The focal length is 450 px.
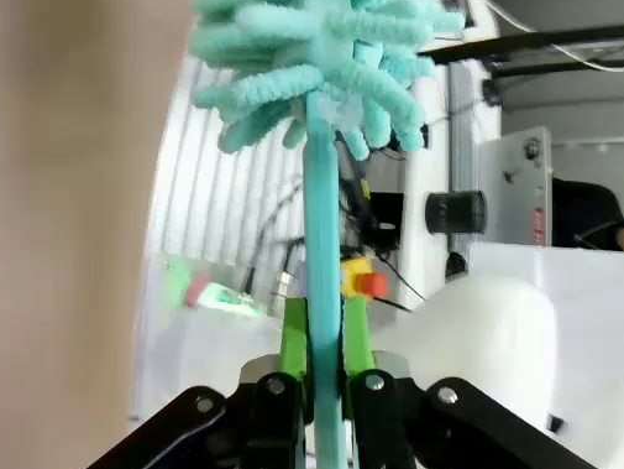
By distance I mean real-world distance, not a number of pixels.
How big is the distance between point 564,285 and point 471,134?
0.505 meters

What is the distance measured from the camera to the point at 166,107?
12.99 inches

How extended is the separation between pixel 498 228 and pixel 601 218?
0.849m

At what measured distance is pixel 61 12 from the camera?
0.823 ft

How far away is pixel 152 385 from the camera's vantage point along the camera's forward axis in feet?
1.512

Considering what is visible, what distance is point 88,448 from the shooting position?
27.1 centimetres

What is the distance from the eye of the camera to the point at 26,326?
24.3 centimetres

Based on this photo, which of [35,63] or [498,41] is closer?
[35,63]

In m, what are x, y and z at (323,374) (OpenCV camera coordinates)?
(0.003, 0.042, 0.131)

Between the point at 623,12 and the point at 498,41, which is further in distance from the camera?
the point at 623,12

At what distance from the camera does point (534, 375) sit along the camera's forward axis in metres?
0.283

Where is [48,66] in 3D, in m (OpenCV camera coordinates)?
(-0.177, -0.110, 0.250)

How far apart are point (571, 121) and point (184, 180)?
97.35 inches

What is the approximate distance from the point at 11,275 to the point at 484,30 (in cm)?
136.2

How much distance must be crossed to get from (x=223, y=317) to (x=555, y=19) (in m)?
2.958

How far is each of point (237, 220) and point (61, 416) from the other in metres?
0.364

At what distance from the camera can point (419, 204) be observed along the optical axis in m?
0.800

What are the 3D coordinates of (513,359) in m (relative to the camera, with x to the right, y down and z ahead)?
(0.139, 0.088, 0.283)

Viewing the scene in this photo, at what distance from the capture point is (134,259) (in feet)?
1.020

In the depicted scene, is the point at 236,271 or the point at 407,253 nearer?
the point at 236,271

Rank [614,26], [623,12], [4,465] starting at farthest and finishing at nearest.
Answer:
[623,12] → [614,26] → [4,465]

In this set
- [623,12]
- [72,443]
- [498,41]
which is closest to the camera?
[72,443]

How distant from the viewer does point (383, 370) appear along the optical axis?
112 mm
